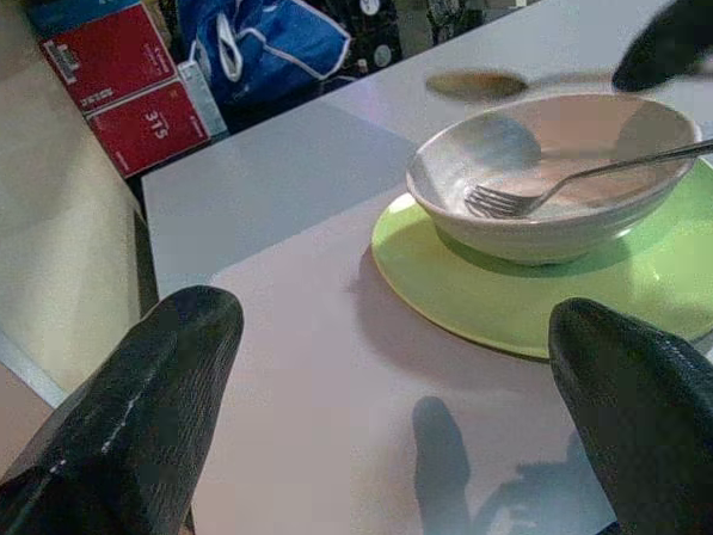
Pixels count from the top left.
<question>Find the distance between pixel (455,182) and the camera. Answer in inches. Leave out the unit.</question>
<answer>12.9</answer>
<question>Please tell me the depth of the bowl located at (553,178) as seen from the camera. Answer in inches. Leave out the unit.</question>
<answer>12.7</answer>
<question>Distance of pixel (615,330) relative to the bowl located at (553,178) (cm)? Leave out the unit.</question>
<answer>26.6</answer>
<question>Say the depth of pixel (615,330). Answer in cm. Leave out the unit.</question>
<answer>8.1</answer>
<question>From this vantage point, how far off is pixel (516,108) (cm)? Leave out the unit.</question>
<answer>33.5</answer>
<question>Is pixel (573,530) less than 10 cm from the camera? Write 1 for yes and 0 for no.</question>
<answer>0</answer>
